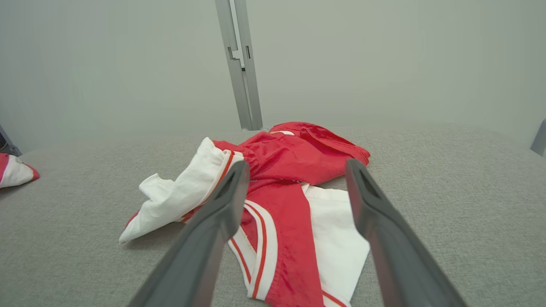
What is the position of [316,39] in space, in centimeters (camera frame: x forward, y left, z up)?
(66.2, -12.2, 32.1)

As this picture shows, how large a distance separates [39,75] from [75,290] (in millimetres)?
931

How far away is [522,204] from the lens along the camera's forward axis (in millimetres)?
252

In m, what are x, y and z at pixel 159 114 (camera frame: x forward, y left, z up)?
(0.847, 0.387, 0.134)

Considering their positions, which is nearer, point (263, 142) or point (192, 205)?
point (192, 205)

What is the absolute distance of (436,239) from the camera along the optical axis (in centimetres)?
22.9

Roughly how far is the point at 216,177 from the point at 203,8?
61.7cm

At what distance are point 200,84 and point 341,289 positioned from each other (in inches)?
28.51

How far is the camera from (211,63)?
2.418 feet

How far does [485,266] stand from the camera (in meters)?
0.201

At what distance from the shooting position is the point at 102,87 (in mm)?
821

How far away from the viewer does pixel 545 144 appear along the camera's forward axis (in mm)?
716

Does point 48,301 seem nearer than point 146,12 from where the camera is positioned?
Yes

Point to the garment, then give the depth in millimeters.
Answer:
(312, 154), 313 millimeters

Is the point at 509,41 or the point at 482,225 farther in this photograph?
the point at 509,41

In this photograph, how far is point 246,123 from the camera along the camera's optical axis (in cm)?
82.7

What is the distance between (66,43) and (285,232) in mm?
947

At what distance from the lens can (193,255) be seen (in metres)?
0.068
